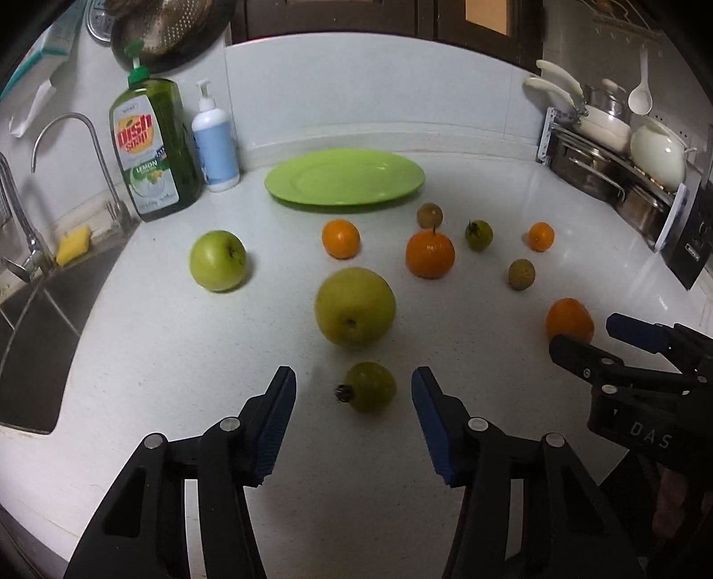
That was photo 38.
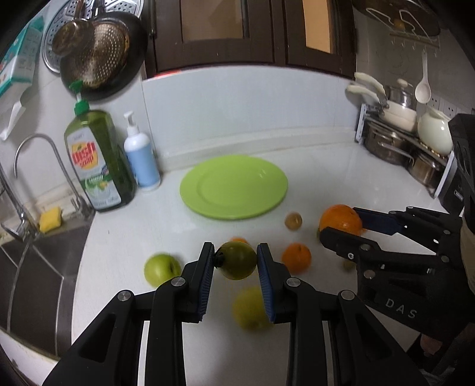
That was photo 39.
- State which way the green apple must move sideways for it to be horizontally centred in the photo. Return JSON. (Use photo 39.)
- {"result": "right"}
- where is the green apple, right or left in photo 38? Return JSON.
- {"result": "left"}
